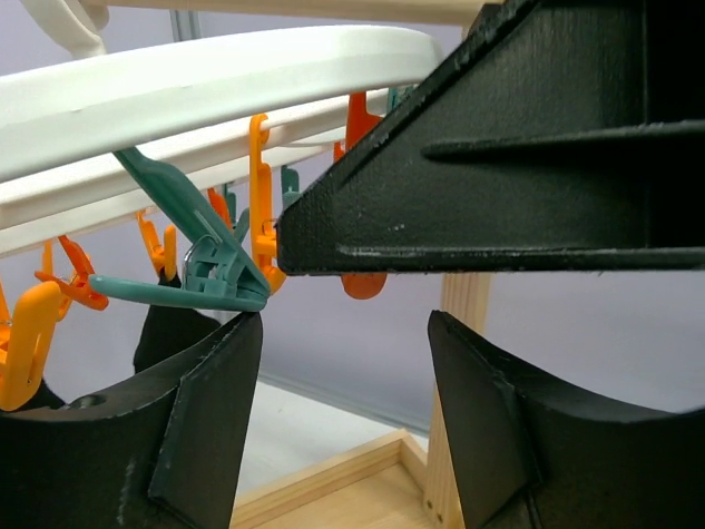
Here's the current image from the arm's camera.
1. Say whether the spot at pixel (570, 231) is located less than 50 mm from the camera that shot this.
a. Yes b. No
b. No
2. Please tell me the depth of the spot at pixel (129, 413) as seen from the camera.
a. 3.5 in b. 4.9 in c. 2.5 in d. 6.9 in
c. 2.5 in
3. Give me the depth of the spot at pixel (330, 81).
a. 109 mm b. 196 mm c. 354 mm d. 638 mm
a. 109 mm
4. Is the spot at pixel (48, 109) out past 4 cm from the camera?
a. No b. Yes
b. Yes
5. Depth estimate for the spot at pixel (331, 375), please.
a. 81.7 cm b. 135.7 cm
a. 81.7 cm
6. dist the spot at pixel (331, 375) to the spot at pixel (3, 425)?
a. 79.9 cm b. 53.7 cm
a. 79.9 cm
